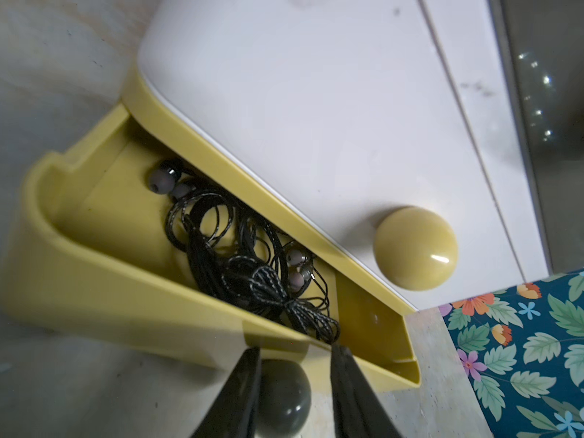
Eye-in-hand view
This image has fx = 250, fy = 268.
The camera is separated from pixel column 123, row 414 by 9 cm.
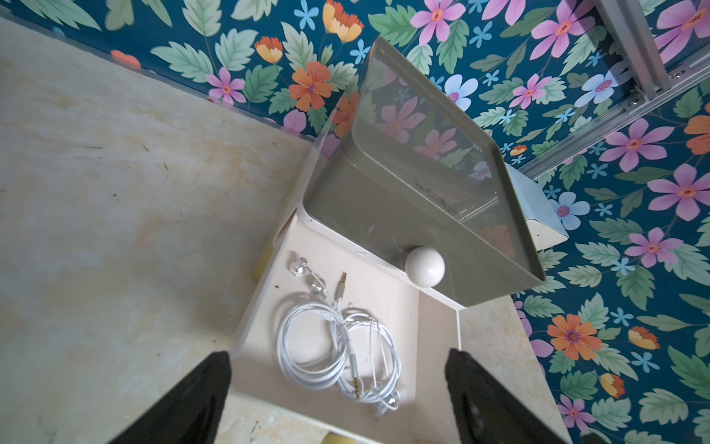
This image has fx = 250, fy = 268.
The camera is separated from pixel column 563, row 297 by 59 cm.
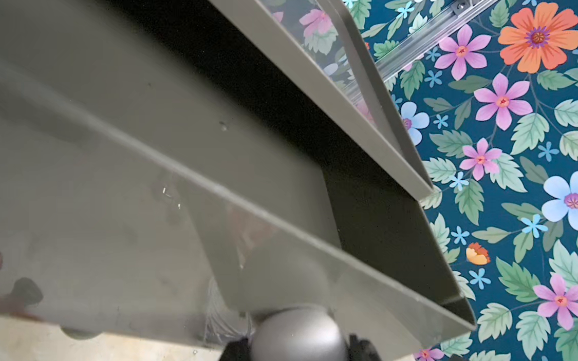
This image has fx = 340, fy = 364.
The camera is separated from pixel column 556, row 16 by 58 cm.
